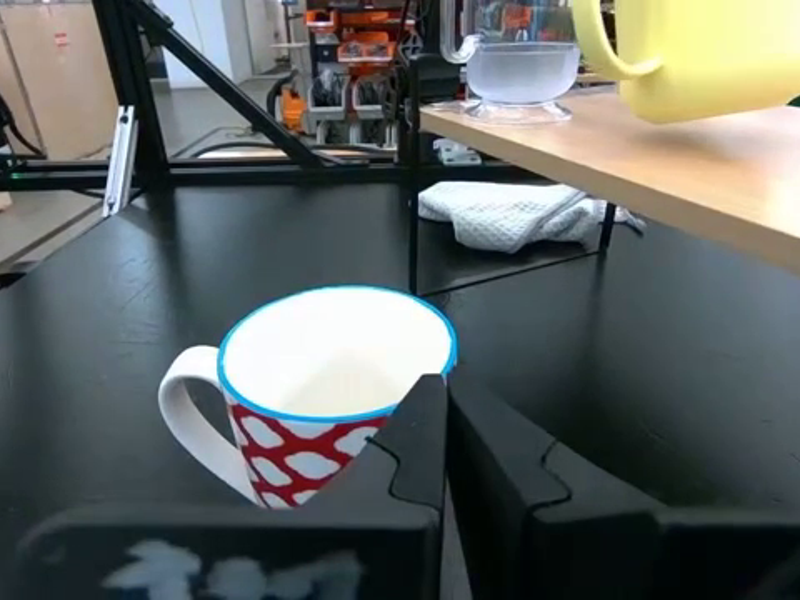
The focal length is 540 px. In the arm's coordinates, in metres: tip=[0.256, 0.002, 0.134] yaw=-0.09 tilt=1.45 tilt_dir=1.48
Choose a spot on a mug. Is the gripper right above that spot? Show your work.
Mug: pixel (720, 60)
Going straight down, the gripper lands: below the picture
Offset right in the picture ≈ 0.128 m
Offset up in the picture ≈ 0.156 m
Picture right, in the arm's axes = (cos(yaw), sin(yaw)) = (cos(-0.09), sin(-0.09)) = (0.996, -0.090)
Picture up, in the arm's axes = (-sin(yaw), cos(yaw)) = (0.090, 0.996)
Move = offset right × picture right + offset up × picture up = 0.128 × (0.996, -0.090) + 0.156 × (0.090, 0.996) = (0.142, 0.144) m
New position = tip + move = (0.256, 0.002) + (0.142, 0.144) = (0.398, 0.146) m
Length of the move = √(0.142² + 0.144²) = 0.202 m
Lined up (within 0.02 m)? 0.202 ≥ 0.02, so no
